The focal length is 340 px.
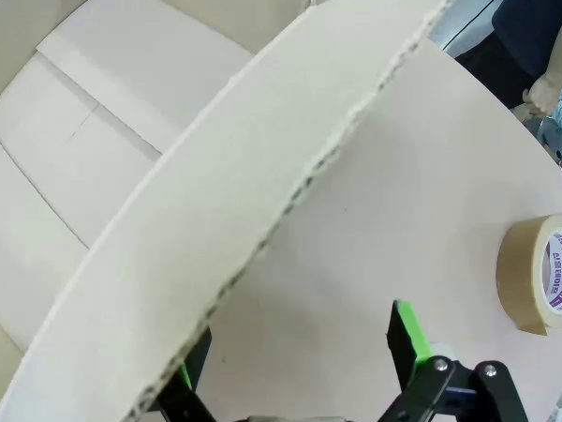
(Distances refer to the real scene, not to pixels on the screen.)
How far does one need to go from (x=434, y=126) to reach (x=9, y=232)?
41.0 centimetres

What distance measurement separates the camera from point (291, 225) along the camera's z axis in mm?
262

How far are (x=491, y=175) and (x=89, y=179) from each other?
37.8 cm

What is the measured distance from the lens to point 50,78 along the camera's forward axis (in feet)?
0.844

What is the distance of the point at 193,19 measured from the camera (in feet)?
0.928

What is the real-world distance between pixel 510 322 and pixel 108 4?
534mm

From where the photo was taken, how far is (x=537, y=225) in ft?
0.801

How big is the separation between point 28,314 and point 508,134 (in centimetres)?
51.1

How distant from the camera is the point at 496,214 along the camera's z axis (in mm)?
287

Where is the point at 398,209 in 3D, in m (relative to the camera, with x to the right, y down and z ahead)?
(0.101, -0.001, 0.275)

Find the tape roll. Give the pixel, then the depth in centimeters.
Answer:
(540, 274), 22.8 centimeters

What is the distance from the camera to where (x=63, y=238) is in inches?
9.32

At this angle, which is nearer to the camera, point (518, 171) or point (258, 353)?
point (258, 353)

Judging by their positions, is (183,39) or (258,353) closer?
(258,353)

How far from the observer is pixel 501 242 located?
282 millimetres

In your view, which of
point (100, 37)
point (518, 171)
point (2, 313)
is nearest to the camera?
point (2, 313)

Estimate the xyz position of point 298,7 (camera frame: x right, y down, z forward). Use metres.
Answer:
(0.012, -0.141, 0.202)

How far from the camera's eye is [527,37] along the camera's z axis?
20.50 inches
